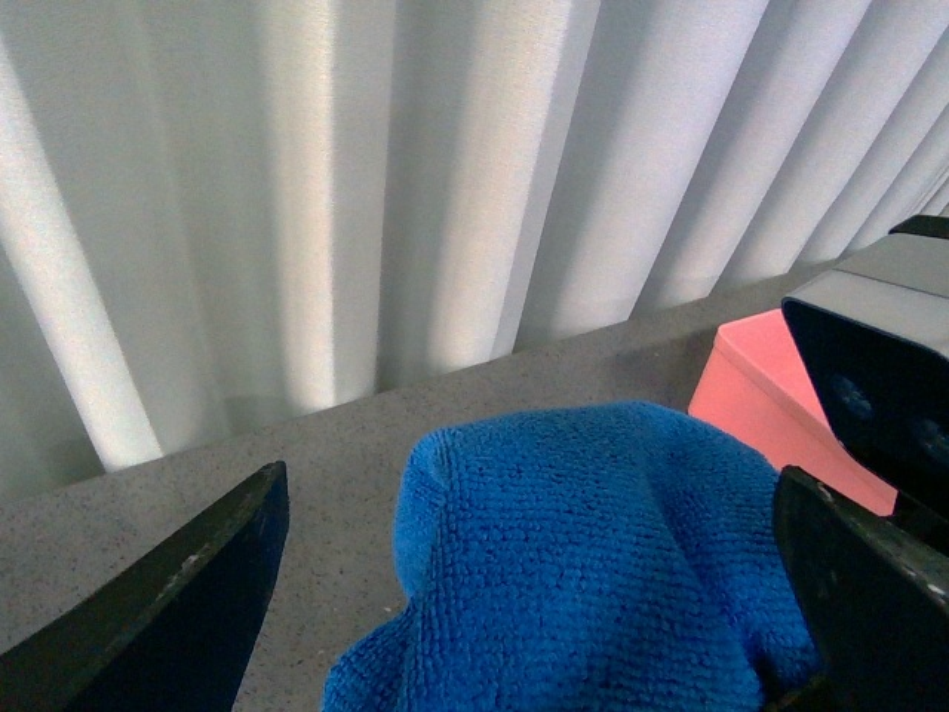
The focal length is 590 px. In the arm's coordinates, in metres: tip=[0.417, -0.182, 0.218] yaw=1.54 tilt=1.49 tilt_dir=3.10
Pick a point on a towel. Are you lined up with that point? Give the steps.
Towel: at (593, 564)
Where the gripper would land, going straight down: (522, 508)
Offset right in the picture ≈ 0.011 m
Offset up in the picture ≈ -0.011 m
Picture right, in the arm's axes = (cos(yaw), sin(yaw)) = (cos(1.54), sin(1.54)) = (0.031, 1.000)
Picture up, in the arm's axes = (-sin(yaw), cos(yaw)) = (-1.000, 0.031)
Move = offset right × picture right + offset up × picture up = 0.011 × (0.031, 1.000) + (-0.011) × (-1.000, 0.031) = (0.011, 0.011) m
Goal = tip + move = (0.417, -0.182) + (0.011, 0.011) = (0.428, -0.171) m
Distance to move = √(0.011² + 0.011²) = 0.016 m
Lined up (within 0.02 m)? 0.016 < 0.02, so yes
